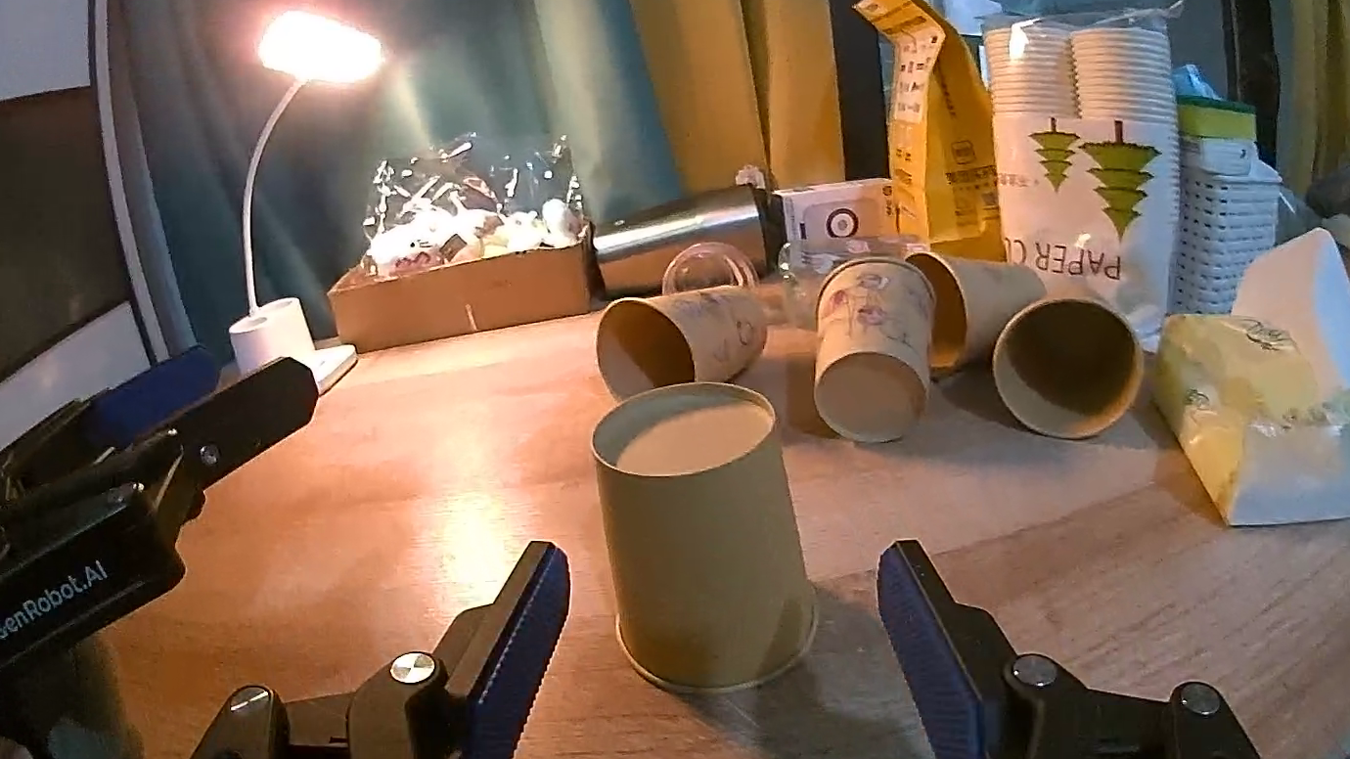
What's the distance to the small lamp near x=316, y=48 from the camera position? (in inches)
Roughly 13.5 in.
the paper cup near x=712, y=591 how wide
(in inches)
I'd put it at 2.1 in.
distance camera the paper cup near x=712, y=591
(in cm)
Somewhere near 15.8 cm.
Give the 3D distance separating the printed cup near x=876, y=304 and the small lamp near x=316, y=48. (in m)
Somewhere around 0.467 m.
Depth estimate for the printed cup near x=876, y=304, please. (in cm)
I'd say 29.1 cm.
